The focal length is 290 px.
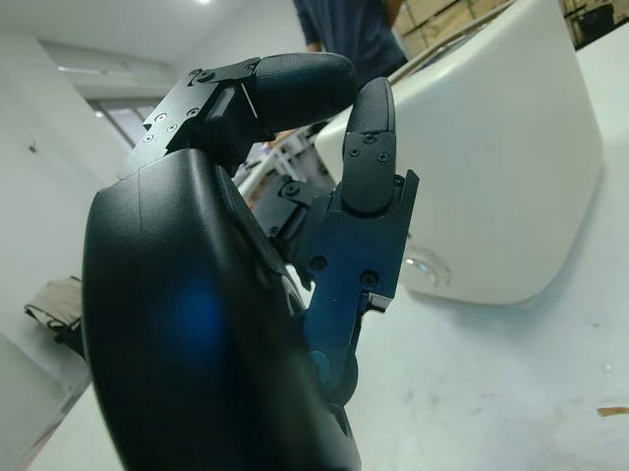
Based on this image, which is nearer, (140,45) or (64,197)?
(64,197)

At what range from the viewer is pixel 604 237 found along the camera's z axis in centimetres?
20.9

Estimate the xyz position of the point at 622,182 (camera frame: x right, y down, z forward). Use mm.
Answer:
(263, -38, 236)

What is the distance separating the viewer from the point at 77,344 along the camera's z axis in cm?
159.8

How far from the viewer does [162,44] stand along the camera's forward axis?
345.2 cm

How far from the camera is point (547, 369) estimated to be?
0.543 ft

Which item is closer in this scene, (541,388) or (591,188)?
(541,388)

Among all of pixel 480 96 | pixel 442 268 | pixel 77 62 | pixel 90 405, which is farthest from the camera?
pixel 77 62

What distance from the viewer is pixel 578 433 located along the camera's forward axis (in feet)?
0.442

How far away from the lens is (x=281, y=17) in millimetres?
3382

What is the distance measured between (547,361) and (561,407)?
0.092ft

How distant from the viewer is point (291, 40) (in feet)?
11.295

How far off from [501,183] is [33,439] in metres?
2.392

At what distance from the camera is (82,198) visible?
2.301 meters

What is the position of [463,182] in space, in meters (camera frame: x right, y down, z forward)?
(0.091, -0.027, 0.169)

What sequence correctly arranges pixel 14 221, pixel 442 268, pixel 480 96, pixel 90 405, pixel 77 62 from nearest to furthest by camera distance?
pixel 480 96 < pixel 442 268 < pixel 90 405 < pixel 14 221 < pixel 77 62

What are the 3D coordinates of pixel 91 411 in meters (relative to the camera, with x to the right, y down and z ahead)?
(-0.334, 0.285, 0.445)

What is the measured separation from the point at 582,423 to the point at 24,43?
3654 mm

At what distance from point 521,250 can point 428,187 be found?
7.4 centimetres

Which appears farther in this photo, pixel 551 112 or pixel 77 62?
pixel 77 62

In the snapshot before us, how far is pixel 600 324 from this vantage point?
0.168 meters

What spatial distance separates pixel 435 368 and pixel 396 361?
0.099ft

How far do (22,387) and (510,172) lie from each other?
237.3cm
